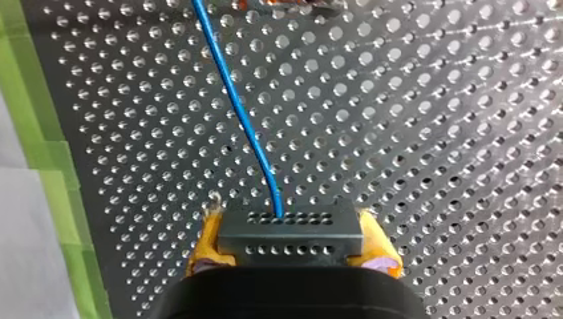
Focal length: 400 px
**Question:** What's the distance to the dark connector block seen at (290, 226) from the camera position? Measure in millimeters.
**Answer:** 115 millimeters

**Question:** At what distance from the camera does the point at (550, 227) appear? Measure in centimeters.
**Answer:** 30.7 centimeters

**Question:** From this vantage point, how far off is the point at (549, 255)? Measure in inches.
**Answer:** 12.5 inches

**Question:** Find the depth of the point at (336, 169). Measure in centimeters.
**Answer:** 32.5 centimeters

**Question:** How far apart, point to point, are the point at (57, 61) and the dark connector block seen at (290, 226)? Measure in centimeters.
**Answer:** 31.8 centimeters

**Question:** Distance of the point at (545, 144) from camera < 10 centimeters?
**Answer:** no

